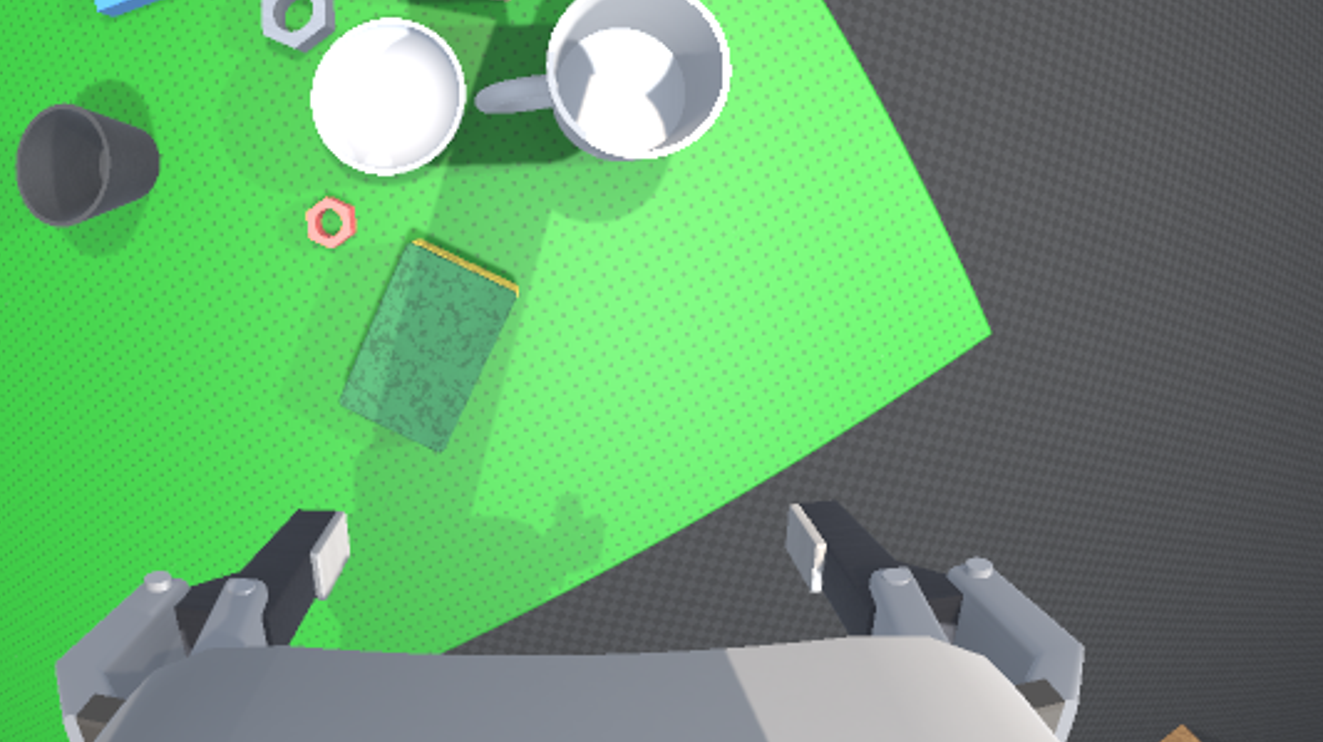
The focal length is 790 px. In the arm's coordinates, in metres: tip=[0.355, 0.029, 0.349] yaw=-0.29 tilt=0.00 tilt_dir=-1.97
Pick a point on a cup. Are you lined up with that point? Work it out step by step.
Cup: at (75, 165)
Going straight down, the gripper lands at: (564, 289)
Gap right in the image ~ -0.297 m
Gap up in the image ~ 0.089 m
Image right, in the arm's axes = (cos(yaw), sin(yaw)) = (cos(-0.29), sin(-0.29)) = (0.958, -0.286)
Image up, in the arm's axes = (-sin(yaw), cos(yaw)) = (0.286, 0.958)
Move = gap right * image right + gap up * image up = -0.297 * (0.958, -0.286) + 0.089 * (0.286, 0.958) = (-0.259, 0.170) m
Target = tip + move = (0.355, 0.029) + (-0.259, 0.170) = (0.096, 0.199) m
Length of the move = sqrt((-0.259)**2 + 0.170**2) = 0.310 m
Lined up (within 0.02 m)? 0.310 >= 0.02, so no
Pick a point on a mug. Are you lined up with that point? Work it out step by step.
Mug: at (626, 73)
Going straight down, the gripper lands at: (564, 289)
Gap right in the image ~ 0.038 m
Gap up in the image ~ 0.124 m
Image right, in the arm's axes = (cos(yaw), sin(yaw)) = (cos(-0.29), sin(-0.29)) = (0.958, -0.286)
Image up, in the arm's axes = (-sin(yaw), cos(yaw)) = (0.286, 0.958)
Move = gap right * image right + gap up * image up = 0.038 * (0.958, -0.286) + 0.124 * (0.286, 0.958) = (0.072, 0.108) m
Target = tip + move = (0.355, 0.029) + (0.072, 0.108) = (0.427, 0.137) m
Length of the move = sqrt(0.072**2 + 0.108**2) = 0.130 m
Lined up (within 0.02 m)? 0.130 >= 0.02, so no
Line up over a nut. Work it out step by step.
Nut: at (318, 229)
Going straight down, the gripper lands at: (564, 289)
Gap right in the image ~ -0.141 m
Gap up in the image ~ 0.040 m
Image right, in the arm's axes = (cos(yaw), sin(yaw)) = (cos(-0.29), sin(-0.29)) = (0.958, -0.286)
Image up, in the arm's axes = (-sin(yaw), cos(yaw)) = (0.286, 0.958)
Move = gap right * image right + gap up * image up = -0.141 * (0.958, -0.286) + 0.040 * (0.286, 0.958) = (-0.124, 0.079) m
Target = tip + move = (0.355, 0.029) + (-0.124, 0.079) = (0.231, 0.108) m
Length of the move = sqrt((-0.124)**2 + 0.079**2) = 0.147 m
Lined up already (within 0.02 m)? 0.147 >= 0.02, so no
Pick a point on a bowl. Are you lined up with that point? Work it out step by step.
Bowl: at (388, 95)
Going straight down, the gripper lands at: (564, 289)
Gap right in the image ~ -0.098 m
Gap up in the image ~ 0.116 m
Image right, in the arm's axes = (cos(yaw), sin(yaw)) = (cos(-0.29), sin(-0.29)) = (0.958, -0.286)
Image up, in the arm's axes = (-sin(yaw), cos(yaw)) = (0.286, 0.958)
Move = gap right * image right + gap up * image up = -0.098 * (0.958, -0.286) + 0.116 * (0.286, 0.958) = (-0.061, 0.139) m
Target = tip + move = (0.355, 0.029) + (-0.061, 0.139) = (0.294, 0.168) m
Length of the move = sqrt((-0.061)**2 + 0.139**2) = 0.152 m
Lined up (within 0.02 m)? 0.152 >= 0.02, so no
